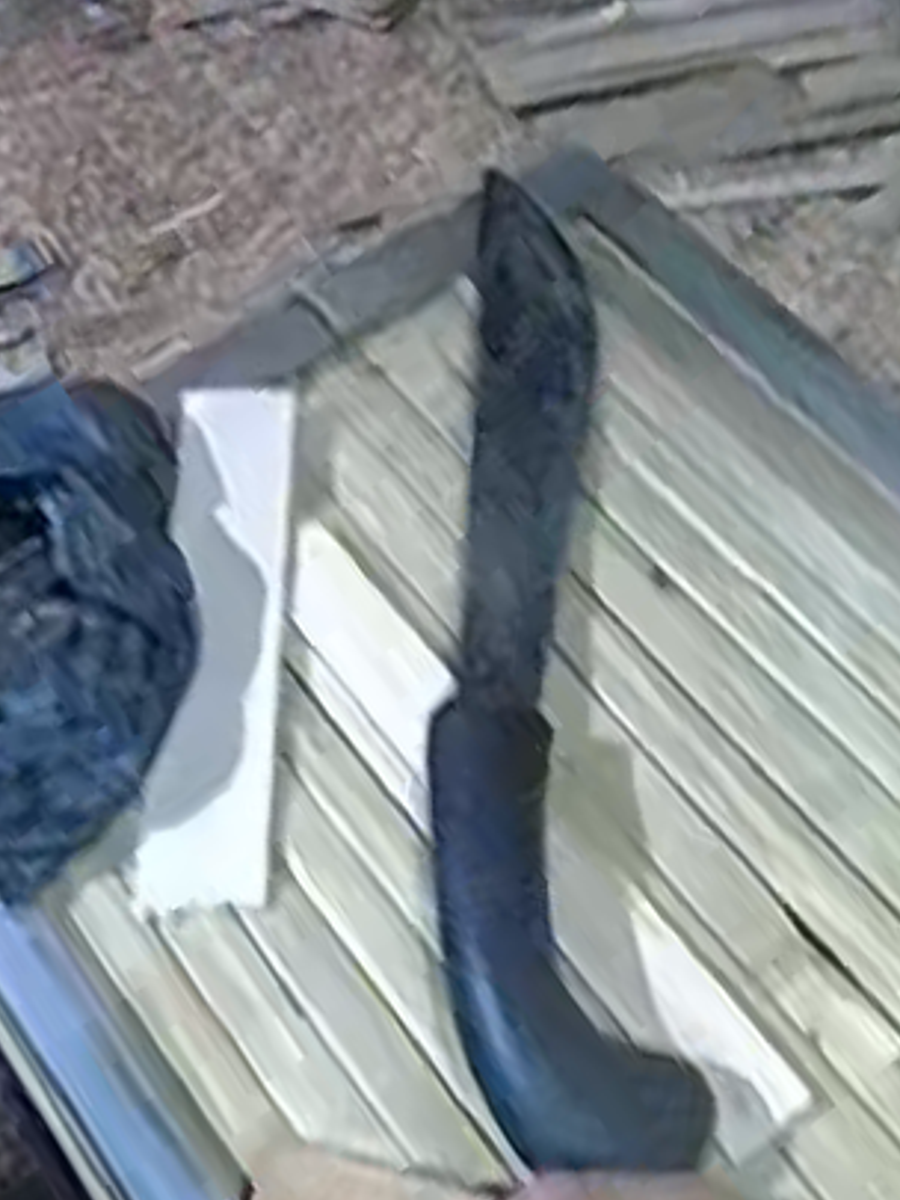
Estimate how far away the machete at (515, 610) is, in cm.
55.0
